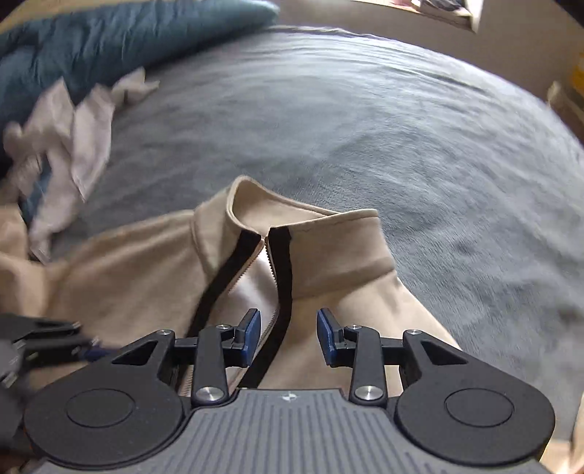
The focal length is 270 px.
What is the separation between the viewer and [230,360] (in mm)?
86

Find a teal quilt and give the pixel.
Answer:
(110, 40)

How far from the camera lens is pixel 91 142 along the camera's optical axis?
38.6 centimetres

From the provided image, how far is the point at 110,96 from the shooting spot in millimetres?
460

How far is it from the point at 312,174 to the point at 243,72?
423mm

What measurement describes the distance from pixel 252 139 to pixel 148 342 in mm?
348

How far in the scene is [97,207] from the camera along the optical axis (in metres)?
0.321

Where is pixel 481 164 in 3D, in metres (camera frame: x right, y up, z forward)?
(0.300, 0.134, 0.335)

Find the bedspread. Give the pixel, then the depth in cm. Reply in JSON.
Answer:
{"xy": [365, 109], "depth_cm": 41.2}

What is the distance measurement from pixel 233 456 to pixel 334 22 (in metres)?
1.887

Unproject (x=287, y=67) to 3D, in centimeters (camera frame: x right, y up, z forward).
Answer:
(-0.7, 43.4, 54.5)

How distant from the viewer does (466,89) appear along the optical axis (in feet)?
1.709

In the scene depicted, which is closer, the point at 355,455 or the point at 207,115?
the point at 355,455

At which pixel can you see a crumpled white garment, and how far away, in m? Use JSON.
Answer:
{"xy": [69, 139], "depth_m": 0.359}

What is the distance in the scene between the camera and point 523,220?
10.69 inches

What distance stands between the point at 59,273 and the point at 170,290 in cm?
15.1

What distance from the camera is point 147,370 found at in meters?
0.062

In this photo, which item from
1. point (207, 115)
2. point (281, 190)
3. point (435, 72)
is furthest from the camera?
point (435, 72)

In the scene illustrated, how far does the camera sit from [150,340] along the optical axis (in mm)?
78

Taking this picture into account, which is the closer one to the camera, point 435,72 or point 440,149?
point 440,149
